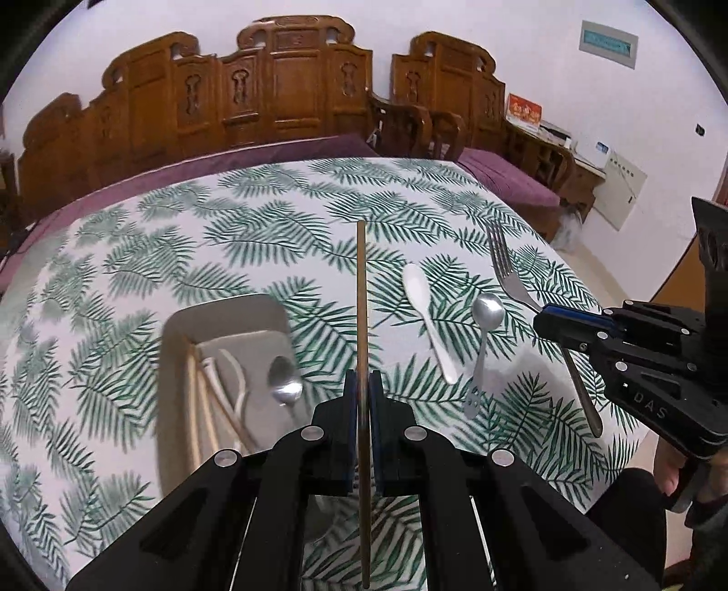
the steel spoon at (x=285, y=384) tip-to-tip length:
0.043 m
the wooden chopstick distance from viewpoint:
0.157 m
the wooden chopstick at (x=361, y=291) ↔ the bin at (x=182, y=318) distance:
0.186 m
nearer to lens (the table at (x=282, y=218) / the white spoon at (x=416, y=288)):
The white spoon
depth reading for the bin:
0.227 m
